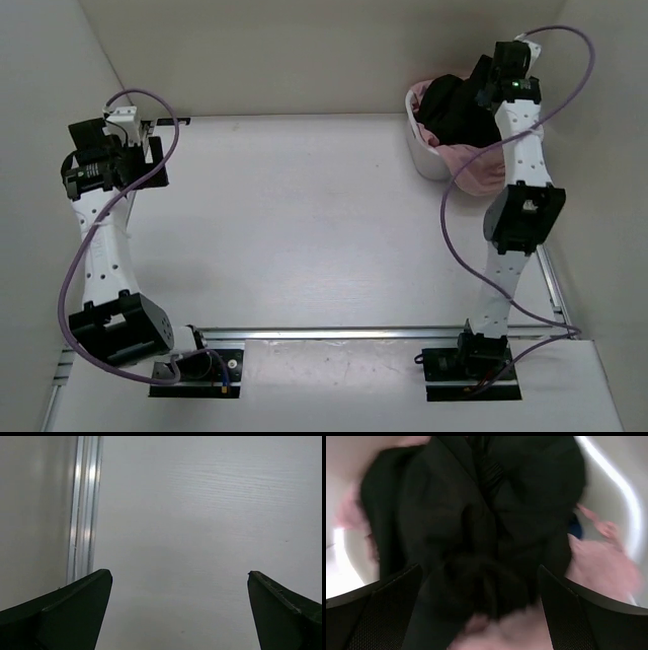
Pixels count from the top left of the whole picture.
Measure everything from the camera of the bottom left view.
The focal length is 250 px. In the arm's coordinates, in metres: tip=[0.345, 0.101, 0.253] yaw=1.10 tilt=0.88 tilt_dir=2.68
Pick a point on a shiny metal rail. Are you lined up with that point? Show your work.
Shiny metal rail: at (84, 488)
Where the gripper would land, going straight down: (186, 558)
Error right in the image ≈ -0.169 m
Error up in the image ≈ 0.115 m
Image right, in the arm's axes = (cos(yaw), sin(yaw)) = (cos(1.10), sin(1.10)) = (0.454, 0.891)
Image up, in the arm's axes = (-sin(yaw), cos(yaw)) = (-0.891, 0.454)
Move = error right × image right + error up × image up = -0.169 × (0.454, 0.891) + 0.115 × (-0.891, 0.454) = (-0.179, -0.098) m
New position = tip + move = (0.345, 0.101) + (-0.179, -0.098) = (0.166, 0.003) m
Length of the move = √((-0.179)² + (-0.098)²) = 0.204 m
Lined up (within 0.02 m)? 0.204 ≥ 0.02, so no
